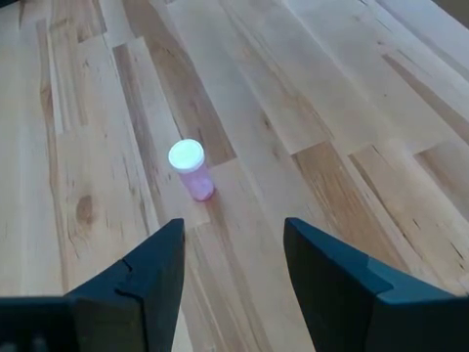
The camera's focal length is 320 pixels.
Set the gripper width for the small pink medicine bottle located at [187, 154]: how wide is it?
2.2 cm
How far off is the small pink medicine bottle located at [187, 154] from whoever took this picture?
23.5 cm
